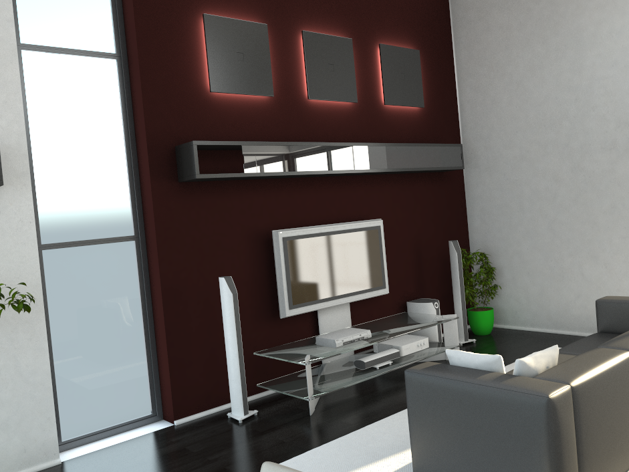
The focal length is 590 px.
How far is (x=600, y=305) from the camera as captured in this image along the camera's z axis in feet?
16.6

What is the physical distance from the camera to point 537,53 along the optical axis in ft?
21.8

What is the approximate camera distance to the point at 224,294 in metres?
4.84

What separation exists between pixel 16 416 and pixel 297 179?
3.10m

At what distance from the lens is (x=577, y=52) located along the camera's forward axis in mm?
6295

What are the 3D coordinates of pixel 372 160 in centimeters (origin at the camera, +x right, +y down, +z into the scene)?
(59, -77, 604)

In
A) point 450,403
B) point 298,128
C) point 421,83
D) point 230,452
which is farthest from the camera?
point 421,83

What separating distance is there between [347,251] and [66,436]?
2944 mm

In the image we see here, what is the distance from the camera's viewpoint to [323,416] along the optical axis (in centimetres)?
475

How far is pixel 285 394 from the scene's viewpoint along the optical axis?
5.41 meters

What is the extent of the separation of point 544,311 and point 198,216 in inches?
166

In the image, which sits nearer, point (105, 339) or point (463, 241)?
point (105, 339)

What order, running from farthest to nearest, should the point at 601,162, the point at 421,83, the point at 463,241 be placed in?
1. the point at 463,241
2. the point at 421,83
3. the point at 601,162

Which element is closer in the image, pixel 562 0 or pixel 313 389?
pixel 313 389

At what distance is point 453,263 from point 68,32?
447cm

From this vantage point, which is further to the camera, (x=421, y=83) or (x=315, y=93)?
(x=421, y=83)

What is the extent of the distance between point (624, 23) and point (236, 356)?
5.00m

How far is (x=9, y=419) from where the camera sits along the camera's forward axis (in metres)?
4.09

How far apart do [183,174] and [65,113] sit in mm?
1005

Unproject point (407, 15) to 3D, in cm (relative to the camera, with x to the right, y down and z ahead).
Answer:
(109, -260, 693)

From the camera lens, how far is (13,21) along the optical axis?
13.7ft

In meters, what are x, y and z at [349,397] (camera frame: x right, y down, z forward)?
(0.31, 1.40, 5.16)

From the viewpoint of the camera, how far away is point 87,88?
4712 mm
